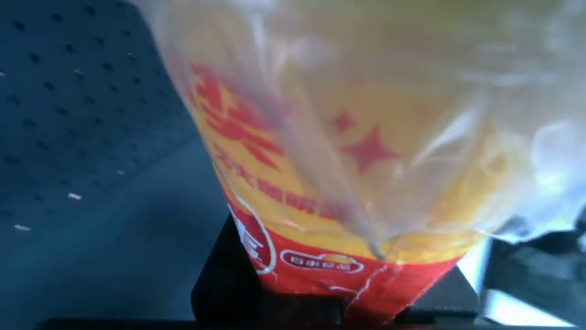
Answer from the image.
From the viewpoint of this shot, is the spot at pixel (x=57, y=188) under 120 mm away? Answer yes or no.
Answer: no
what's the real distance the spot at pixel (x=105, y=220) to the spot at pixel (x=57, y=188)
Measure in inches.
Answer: 2.2 in
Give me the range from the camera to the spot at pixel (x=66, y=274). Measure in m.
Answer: 0.279 m
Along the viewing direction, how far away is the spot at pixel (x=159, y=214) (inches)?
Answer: 13.4 in
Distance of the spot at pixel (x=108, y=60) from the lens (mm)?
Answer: 269 mm
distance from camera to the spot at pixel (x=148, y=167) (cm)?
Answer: 37.9 cm
